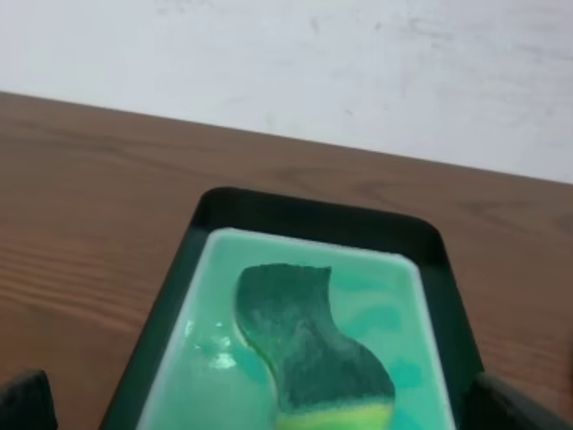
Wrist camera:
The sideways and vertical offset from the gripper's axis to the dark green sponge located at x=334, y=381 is 0.040 metres right and 0.123 metres down.
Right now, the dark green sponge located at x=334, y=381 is 0.185 metres from the gripper tips.
